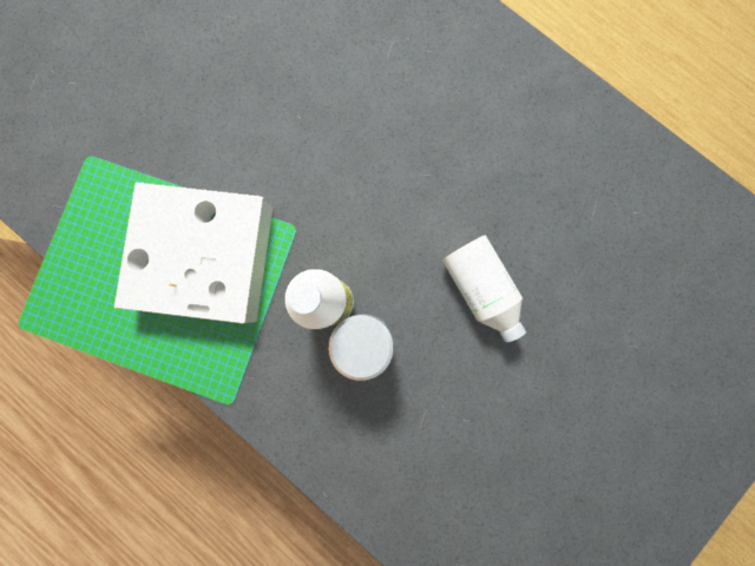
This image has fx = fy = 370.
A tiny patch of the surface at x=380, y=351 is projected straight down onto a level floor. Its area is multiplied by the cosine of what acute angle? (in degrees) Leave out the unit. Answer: 0
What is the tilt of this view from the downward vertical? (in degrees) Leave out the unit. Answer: 4
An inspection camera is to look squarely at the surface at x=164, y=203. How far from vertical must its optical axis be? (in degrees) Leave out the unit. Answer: 0
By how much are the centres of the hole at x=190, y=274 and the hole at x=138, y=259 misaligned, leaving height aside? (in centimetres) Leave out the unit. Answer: 7.4
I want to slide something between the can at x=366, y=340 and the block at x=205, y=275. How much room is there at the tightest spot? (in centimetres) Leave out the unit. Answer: 12.2
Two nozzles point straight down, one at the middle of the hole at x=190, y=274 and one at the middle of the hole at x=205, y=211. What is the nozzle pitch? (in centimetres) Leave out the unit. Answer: 8.7
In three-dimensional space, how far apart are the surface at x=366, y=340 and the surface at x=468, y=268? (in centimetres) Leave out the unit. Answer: 16.3
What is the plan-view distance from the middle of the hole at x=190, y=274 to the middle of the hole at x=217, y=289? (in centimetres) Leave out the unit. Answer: 4.1
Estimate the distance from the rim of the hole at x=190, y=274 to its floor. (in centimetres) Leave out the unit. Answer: 0.8
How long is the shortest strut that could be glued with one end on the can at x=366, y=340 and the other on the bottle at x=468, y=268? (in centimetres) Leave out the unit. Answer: 11.1
